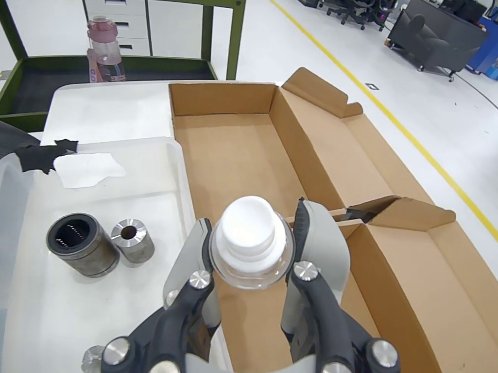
Q1. In a horizontally flipped copy of this image, which side of the white bottle at x=252, y=244 would the dark cylindrical bearing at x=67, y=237 be on, right or left?
A1. right

Q2. Which horizontal direction in the image must a gripper holding the white bottle at x=252, y=244 go to deliver it to the dark cylindrical bearing, left or right?
A2. left

Q3. Which of the dark cylindrical bearing or the white bottle at x=252, y=244 would a ball rolled straight from the camera at constant speed hit first, if aimed at each in turn?
A3. the white bottle

Q4. Does reaching the dark cylindrical bearing with the camera take a longer move than reaching the white bottle at x=252, y=244?
A4. yes

